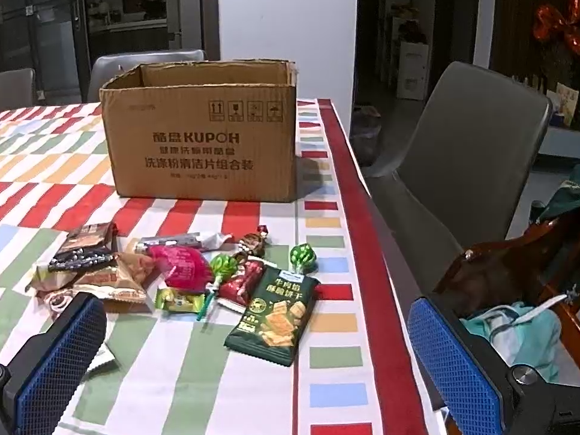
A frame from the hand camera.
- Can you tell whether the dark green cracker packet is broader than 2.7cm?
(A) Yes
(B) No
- (A)
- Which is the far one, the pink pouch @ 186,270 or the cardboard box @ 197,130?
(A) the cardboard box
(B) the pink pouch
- (A)
